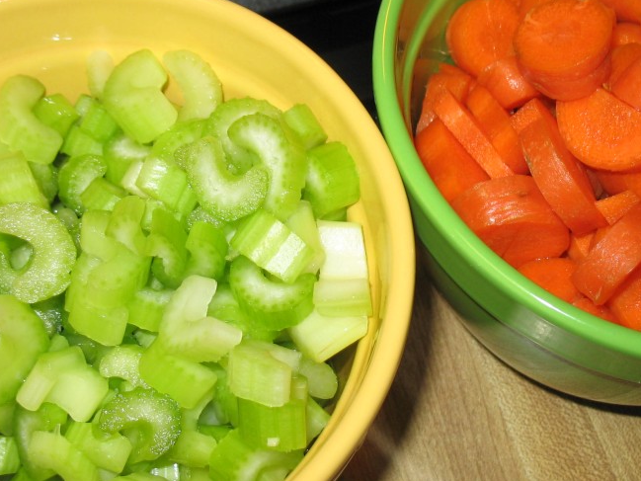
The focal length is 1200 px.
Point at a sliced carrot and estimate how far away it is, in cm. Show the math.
Pixel: (557, 169)
Edges: (524, 105), (589, 231)
Size in pixels = √((589 - 524)² + (231 - 105)²) = 142 px
True size ≈ 3.6 cm
Depth = focal length × true size / size in pixels = 1200 × 3.6 / 142 = 30.4 cm
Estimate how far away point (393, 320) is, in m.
0.271
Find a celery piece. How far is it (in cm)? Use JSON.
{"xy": [6, 353], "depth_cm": 27.4}
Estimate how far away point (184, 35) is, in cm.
31.2
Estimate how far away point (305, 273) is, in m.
0.288
